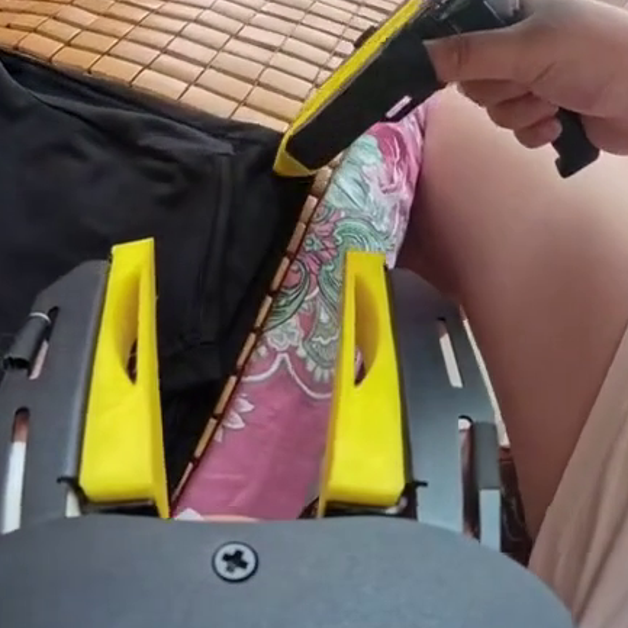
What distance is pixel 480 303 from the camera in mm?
273

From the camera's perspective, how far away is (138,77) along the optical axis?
0.24 m

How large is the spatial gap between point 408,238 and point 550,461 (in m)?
0.20

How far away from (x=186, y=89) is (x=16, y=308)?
18.6cm

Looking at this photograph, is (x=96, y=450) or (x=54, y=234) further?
(x=54, y=234)

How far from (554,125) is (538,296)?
0.10 m

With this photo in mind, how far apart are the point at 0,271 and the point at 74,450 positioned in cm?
17.1

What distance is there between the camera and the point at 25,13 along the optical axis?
0.24 metres

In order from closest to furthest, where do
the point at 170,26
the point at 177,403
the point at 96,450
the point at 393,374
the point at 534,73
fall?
the point at 96,450 → the point at 393,374 → the point at 534,73 → the point at 177,403 → the point at 170,26

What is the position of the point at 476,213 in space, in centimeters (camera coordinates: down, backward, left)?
(-6.6, -27.0, -11.5)

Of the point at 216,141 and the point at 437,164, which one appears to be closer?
the point at 216,141

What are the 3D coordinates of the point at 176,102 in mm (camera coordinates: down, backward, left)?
(-142, -240, 91)

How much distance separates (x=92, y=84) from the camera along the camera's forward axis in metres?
0.22

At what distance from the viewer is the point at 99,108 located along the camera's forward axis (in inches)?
8.24

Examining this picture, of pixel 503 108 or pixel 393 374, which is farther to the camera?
pixel 503 108

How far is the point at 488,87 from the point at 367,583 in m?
0.18

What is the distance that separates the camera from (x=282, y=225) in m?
0.23

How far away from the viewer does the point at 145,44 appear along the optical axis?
251mm

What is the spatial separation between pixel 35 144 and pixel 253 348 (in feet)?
0.60

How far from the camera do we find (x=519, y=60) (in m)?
0.13

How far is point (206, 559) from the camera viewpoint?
50 millimetres

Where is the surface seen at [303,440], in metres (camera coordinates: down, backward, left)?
(0.067, -0.216, 0.004)

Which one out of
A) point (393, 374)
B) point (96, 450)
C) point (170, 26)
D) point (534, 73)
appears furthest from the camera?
point (170, 26)
